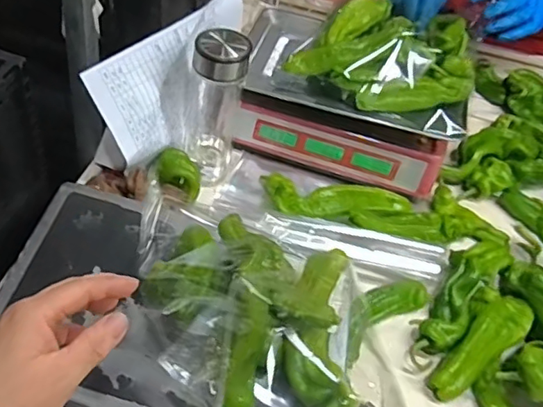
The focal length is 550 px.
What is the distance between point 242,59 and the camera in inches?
26.27

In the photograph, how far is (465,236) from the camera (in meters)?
0.814

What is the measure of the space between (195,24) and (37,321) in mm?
523

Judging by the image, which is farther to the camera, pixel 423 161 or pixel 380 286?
pixel 423 161

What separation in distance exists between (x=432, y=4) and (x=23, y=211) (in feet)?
2.175

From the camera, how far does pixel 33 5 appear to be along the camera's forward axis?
86.9cm

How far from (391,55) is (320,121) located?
13.1 cm

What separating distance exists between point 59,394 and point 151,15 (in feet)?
2.039

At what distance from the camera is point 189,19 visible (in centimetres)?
72.0

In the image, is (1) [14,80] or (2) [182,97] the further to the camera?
(2) [182,97]

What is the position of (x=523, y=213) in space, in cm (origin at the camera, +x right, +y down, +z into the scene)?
(34.8, 1.2, 87.1)

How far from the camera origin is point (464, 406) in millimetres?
662

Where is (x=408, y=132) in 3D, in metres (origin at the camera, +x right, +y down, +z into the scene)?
(0.182, -0.101, 0.816)

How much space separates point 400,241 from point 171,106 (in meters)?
0.345

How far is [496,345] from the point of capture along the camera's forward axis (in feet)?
2.214

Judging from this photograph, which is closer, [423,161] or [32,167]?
[32,167]

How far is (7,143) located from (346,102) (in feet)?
1.525

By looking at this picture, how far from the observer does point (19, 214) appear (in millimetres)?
679

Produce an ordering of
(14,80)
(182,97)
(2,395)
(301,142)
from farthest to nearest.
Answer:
(301,142)
(182,97)
(14,80)
(2,395)

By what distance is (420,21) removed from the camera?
2.810 ft

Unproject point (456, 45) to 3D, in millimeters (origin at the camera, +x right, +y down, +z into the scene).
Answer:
(243, -219, 810)

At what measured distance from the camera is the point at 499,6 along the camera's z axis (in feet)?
2.720

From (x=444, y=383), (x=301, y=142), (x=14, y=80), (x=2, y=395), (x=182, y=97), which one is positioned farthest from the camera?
(x=301, y=142)
